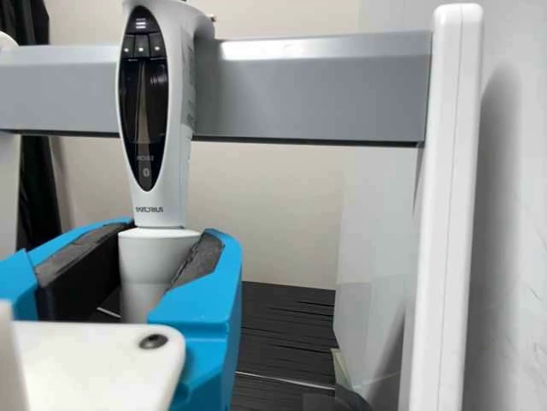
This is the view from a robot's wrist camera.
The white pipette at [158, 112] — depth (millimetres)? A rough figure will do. 126mm
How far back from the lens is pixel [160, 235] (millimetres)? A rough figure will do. 122mm
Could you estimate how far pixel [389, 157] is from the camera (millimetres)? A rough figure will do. 311mm
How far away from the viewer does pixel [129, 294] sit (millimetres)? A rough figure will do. 123mm
